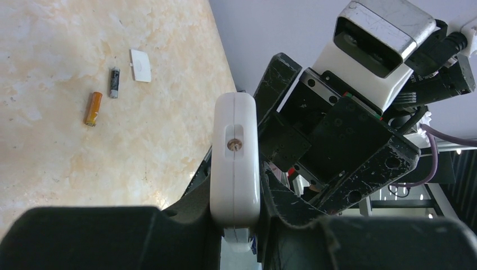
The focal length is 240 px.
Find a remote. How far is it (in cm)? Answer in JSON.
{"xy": [235, 163], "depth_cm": 8.3}
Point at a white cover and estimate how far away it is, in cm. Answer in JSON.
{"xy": [140, 66], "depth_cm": 38.6}
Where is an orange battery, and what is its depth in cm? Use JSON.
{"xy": [93, 107], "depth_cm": 29.5}
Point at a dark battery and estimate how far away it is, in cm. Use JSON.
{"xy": [114, 82], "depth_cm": 32.9}
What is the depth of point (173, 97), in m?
0.467
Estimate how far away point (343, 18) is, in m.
0.132
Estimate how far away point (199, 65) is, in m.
0.581
